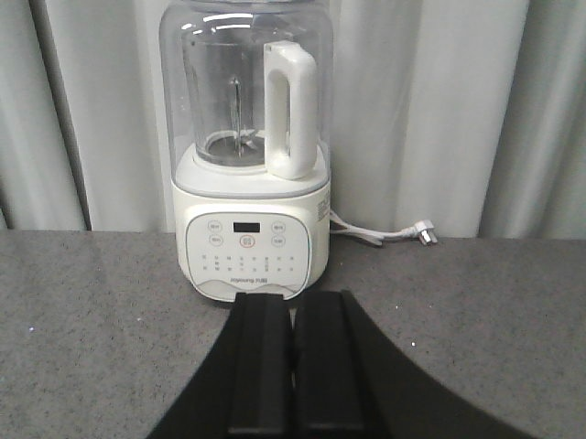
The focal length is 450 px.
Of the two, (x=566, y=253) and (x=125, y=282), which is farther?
(x=566, y=253)

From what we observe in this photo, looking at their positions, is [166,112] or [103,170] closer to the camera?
[166,112]

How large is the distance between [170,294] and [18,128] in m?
0.340

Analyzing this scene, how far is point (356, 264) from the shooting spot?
26.38 inches

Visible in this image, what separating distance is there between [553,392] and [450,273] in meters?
0.205

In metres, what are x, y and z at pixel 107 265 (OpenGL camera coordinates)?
(-0.271, -0.088, -0.668)

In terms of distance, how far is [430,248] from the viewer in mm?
709

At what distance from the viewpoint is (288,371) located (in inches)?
3.26

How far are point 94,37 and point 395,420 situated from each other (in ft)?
2.173

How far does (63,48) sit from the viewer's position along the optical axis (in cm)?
60.4

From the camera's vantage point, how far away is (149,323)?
0.565m

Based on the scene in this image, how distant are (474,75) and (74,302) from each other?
618 mm

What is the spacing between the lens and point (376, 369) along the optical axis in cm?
8.0

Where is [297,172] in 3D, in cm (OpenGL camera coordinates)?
(0.6, 3.9, -52.3)

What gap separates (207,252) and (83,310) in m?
0.191

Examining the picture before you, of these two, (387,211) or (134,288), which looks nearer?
(134,288)

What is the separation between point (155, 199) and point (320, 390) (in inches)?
27.29

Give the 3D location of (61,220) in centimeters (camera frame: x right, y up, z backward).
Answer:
(-37.5, -2.4, -74.3)

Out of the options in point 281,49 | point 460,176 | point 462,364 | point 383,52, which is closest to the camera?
point 281,49

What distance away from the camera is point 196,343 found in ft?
1.756

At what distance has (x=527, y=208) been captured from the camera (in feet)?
2.365

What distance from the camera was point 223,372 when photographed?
82 mm

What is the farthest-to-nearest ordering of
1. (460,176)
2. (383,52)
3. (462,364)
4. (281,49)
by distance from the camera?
(460,176) → (383,52) → (462,364) → (281,49)
